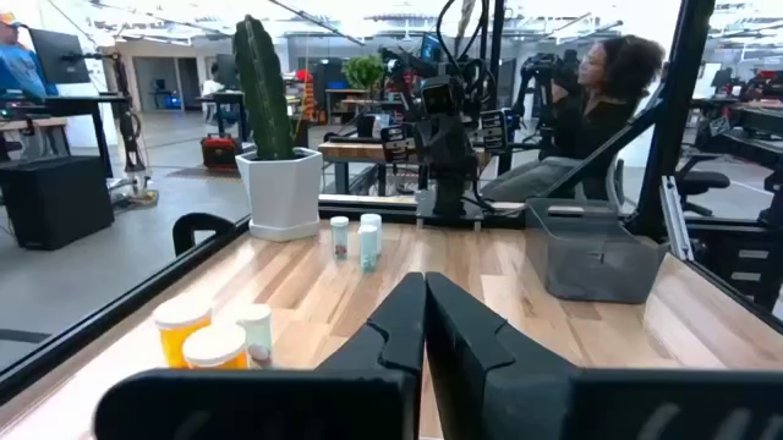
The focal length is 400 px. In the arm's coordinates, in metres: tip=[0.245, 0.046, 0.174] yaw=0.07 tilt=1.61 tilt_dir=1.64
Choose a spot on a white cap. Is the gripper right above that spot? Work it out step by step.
White cap: pixel (213, 346)
Going straight down, the gripper lands: below the picture
Error right in the picture ≈ -0.146 m
Error up in the picture ≈ 0.156 m
Picture right, in the arm's axes = (cos(yaw), sin(yaw)) = (cos(0.07), sin(0.07)) = (0.998, 0.070)
Picture up, in the arm's axes = (-sin(yaw), cos(yaw)) = (-0.070, 0.998)
Move = error right * picture right + error up * picture up = -0.146 * (0.998, 0.070) + 0.156 * (-0.070, 0.998) = (-0.157, 0.145) m
Goal = tip + move = (0.245, 0.046) + (-0.157, 0.145) = (0.088, 0.191) m
Distance to move = sqrt((-0.157)^2 + 0.145^2) = 0.214 m
Lined up (within 0.02 m)? 0.214 >= 0.02, so no
